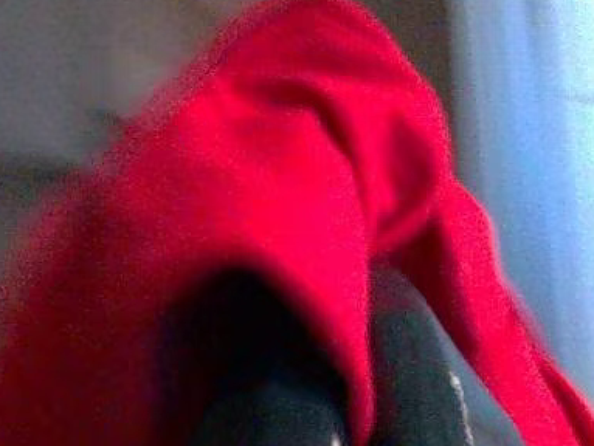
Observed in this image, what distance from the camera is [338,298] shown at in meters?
0.062

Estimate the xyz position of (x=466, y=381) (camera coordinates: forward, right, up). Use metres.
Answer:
(0.063, 0.017, -0.016)

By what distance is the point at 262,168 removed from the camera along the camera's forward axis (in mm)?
75

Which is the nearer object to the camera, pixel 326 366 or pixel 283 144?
pixel 326 366

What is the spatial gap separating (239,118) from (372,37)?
1.31 inches

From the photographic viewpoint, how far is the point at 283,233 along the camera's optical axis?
6.3cm

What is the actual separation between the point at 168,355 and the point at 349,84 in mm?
54

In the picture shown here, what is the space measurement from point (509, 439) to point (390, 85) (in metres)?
0.060

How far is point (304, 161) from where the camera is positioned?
0.258ft

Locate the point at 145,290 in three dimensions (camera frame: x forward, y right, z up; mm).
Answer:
(65, -16, -7)

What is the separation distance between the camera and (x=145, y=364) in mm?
66

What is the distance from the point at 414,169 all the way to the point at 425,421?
49mm

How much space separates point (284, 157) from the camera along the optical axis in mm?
78

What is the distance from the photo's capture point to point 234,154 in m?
0.079

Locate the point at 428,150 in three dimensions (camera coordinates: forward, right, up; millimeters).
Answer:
(99, 20, 11)

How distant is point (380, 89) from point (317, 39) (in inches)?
0.66

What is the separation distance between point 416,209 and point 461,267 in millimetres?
11

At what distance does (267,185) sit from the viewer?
0.233 ft

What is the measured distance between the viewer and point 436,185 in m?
0.099
